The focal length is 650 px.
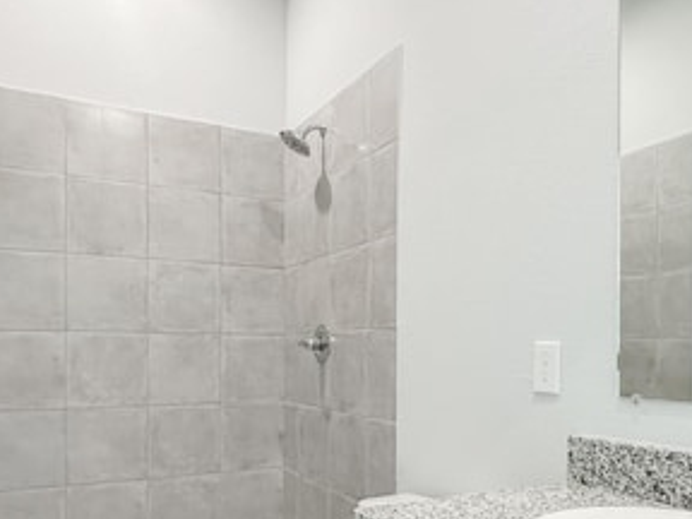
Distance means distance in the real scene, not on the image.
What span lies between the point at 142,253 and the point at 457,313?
1305 millimetres

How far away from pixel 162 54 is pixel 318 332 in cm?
121

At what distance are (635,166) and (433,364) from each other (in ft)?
2.41

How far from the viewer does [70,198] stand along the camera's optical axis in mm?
2361

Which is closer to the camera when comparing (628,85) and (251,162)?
(628,85)

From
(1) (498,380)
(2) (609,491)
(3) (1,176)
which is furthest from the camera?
(3) (1,176)

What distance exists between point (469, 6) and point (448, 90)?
195 mm

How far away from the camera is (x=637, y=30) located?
4.23ft

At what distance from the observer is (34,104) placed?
2.36 metres

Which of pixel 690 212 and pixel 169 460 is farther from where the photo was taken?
pixel 169 460

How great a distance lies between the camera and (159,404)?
7.80 feet

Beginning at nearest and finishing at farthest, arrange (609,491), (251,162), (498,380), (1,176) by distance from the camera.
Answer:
1. (609,491)
2. (498,380)
3. (1,176)
4. (251,162)

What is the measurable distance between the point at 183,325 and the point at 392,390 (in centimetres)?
96

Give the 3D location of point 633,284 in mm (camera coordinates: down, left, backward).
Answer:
(58, -539, -1211)

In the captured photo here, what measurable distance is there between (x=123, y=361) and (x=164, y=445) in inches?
13.8

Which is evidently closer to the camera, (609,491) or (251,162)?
(609,491)

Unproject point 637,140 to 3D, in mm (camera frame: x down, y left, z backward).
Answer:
(-203, -538, -1239)

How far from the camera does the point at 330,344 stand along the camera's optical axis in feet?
7.44

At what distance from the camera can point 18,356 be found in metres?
2.20

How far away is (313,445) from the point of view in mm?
2326

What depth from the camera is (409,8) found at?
2.00 m

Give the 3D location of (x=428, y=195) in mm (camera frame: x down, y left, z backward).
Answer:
(-153, -228, -1818)

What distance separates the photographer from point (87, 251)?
235 cm
